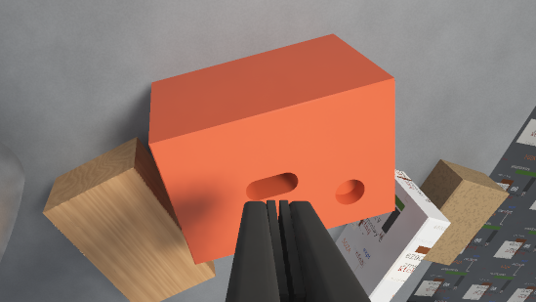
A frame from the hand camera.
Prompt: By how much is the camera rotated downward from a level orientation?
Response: 57°

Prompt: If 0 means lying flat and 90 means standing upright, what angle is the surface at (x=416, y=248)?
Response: 0°

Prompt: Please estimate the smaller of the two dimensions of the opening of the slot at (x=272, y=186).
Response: 0.9 centimetres

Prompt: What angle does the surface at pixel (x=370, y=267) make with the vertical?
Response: 0°

